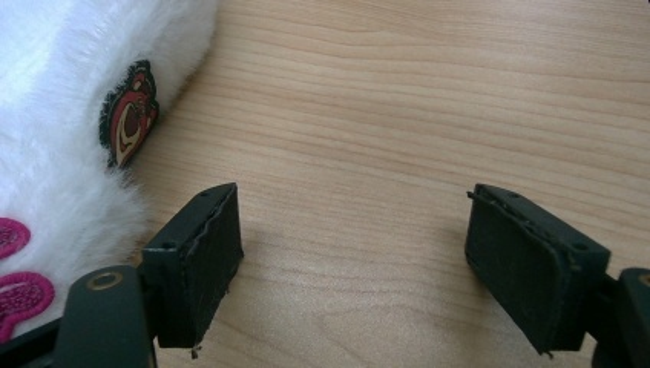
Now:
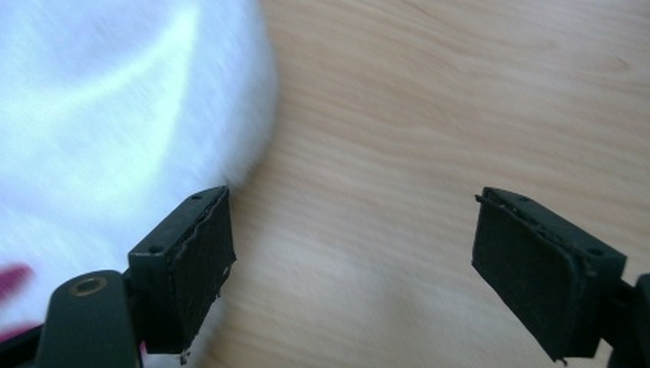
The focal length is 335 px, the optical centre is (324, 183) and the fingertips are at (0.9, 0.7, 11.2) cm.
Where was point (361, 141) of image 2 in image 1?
[315, 50]
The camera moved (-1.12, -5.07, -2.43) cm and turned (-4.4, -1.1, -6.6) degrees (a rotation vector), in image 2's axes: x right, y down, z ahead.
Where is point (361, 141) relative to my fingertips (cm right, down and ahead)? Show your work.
In image 1: (315, 50)
Lens distortion: small
Without the rotation = (315, 50) rotated by (4.4, 1.1, 6.6) degrees = (339, 19)
Shift in y = 19 − 141 = -122 px
Pixels from centre = 19 − 183 = -164 px
Depth = (focal length × move down − pixels from centre × move ahead) / shift = (335 × (-5.07) − (-164) × (-2.43)) / (-122) = (-1698.45 − 398.52) / (-122) = -2096.97 / (-122) = 17.2 cm
Right of the camera = (x − centre x) × depth / focal length = (361 − 324) × 17.2 / 335 = 1.9 cm
Down from the camera = (y − centre y) × depth / focal length = (141 − 183) × 17.2 / 335 = -2.2 cm
From the fingertips = (right, down, depth) − fingertips = (1.9, -2.2, 17.2) − (0.9, 0.7, 11.2) = (1.0, -2.9, 6.0) cm
Between the fingers? no
